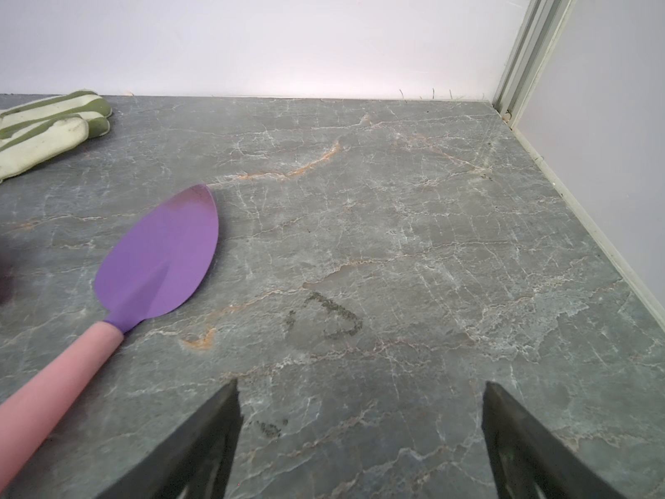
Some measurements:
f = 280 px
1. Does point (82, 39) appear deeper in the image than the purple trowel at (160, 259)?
yes
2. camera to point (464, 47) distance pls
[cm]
35.9
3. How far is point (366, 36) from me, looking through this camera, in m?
0.353
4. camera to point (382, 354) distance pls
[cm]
17.2
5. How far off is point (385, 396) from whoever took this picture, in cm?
15.8
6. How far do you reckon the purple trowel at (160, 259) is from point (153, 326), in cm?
4.5
